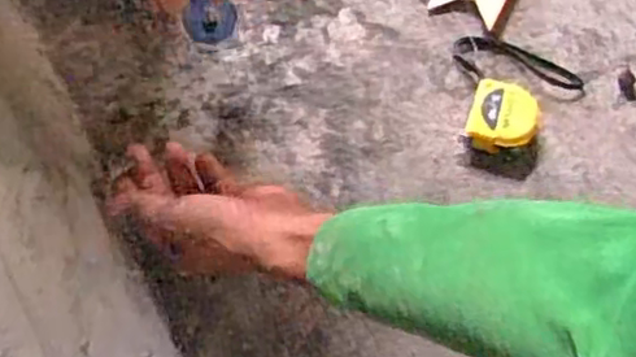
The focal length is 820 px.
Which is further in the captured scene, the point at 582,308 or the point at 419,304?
the point at 419,304

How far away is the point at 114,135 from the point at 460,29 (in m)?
0.297

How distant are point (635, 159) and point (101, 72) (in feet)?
1.447

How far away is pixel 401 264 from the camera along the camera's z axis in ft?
1.536

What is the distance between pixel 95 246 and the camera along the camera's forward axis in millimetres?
521

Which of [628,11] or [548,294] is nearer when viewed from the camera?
[548,294]

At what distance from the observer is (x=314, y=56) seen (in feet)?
2.265

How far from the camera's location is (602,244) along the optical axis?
0.385 metres

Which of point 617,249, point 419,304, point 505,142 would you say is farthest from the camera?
point 505,142

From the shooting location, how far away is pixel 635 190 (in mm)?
640

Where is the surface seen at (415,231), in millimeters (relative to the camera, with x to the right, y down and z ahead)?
(57, 31, 477)

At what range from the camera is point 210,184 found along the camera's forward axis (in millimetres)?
640

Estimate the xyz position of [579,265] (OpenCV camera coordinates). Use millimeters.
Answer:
(126, 42, 390)

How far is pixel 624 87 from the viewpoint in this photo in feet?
2.192

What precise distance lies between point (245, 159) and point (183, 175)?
0.169 ft

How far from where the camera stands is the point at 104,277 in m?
0.508

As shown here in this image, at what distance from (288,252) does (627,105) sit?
1.062ft

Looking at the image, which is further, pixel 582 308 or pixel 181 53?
pixel 181 53

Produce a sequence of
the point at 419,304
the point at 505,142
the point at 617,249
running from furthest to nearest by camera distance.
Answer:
the point at 505,142 → the point at 419,304 → the point at 617,249

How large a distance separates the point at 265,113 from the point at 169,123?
0.077m

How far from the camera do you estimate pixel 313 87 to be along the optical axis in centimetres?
68.1

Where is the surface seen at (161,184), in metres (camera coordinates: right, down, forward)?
(-0.114, 0.005, 0.612)

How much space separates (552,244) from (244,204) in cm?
22.6
